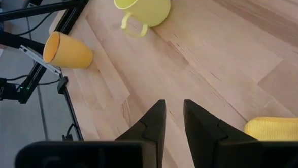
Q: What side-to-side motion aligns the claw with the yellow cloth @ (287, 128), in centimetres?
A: 14.6 centimetres right
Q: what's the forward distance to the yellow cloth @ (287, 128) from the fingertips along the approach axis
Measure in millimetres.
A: 72 millimetres
